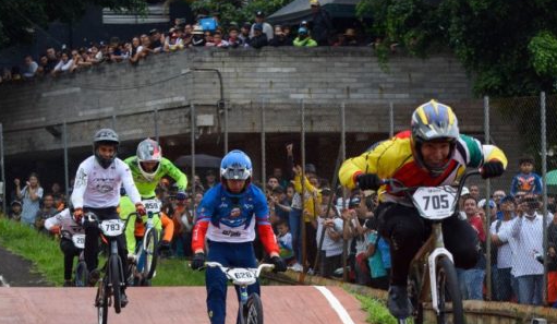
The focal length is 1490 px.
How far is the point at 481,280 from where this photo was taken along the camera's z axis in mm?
18062

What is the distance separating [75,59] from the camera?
126 feet

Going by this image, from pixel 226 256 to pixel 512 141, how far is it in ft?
21.6

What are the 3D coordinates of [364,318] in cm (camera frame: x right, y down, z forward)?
(95, 172, 1642)

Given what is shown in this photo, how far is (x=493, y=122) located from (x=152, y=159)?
426cm

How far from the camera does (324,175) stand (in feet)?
80.5

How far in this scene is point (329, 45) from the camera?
111ft

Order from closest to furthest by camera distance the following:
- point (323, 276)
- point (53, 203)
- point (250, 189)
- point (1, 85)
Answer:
point (250, 189), point (323, 276), point (53, 203), point (1, 85)

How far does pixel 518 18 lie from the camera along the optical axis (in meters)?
28.7

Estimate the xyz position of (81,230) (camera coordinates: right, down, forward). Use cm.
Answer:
(-218, 76, 1655)

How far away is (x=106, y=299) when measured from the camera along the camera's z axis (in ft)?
48.7

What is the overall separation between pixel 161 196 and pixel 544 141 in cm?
1088

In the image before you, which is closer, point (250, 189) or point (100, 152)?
point (250, 189)

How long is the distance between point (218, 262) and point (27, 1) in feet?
92.6

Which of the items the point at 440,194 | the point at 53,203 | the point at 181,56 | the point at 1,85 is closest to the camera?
the point at 440,194

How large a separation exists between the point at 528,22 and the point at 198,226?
17.1 m

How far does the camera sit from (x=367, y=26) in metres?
34.4

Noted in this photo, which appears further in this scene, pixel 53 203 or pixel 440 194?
pixel 53 203

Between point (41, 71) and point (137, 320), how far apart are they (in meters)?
24.0

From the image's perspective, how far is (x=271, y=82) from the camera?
33.7 m

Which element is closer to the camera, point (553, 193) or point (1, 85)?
point (553, 193)

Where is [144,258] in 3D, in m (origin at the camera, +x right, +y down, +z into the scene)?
(-1.61, 1.15, 17.94)

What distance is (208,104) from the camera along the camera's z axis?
3286 cm
